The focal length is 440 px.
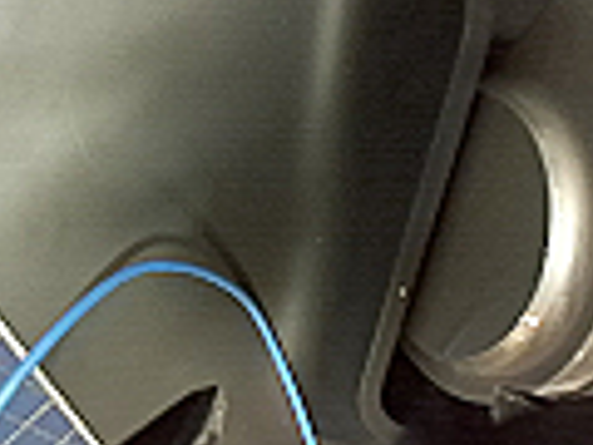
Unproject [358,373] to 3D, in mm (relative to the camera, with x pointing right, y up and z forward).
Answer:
(26, -63, 183)

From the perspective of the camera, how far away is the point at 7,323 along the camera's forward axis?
15.8 centimetres

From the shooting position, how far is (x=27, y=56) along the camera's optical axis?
0.143 m

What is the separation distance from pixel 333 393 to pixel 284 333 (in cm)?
3.4

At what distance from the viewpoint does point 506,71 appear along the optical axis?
0.490ft

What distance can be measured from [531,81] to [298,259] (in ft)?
0.343

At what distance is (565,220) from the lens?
0.122 metres

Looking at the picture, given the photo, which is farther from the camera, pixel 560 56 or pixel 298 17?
pixel 298 17

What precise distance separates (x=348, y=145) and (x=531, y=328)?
89 millimetres

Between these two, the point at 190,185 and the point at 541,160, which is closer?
the point at 541,160

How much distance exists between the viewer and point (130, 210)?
165 mm

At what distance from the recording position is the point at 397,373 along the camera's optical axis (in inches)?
8.73

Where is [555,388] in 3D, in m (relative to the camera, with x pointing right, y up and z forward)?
(0.078, -0.050, 0.134)

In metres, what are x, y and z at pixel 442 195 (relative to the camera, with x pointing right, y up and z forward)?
(0.054, 0.010, 0.166)

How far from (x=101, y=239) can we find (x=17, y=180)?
0.113 ft

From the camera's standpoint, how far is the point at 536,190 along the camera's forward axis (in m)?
0.130

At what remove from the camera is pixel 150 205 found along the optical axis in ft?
0.547

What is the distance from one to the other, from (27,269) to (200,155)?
0.248ft

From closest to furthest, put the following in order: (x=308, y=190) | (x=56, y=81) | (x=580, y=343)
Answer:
1. (x=580, y=343)
2. (x=56, y=81)
3. (x=308, y=190)

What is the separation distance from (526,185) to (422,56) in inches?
2.17

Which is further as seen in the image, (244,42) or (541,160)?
(244,42)

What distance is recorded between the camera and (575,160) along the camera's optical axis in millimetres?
123

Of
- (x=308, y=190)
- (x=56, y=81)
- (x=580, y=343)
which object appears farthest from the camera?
(x=308, y=190)
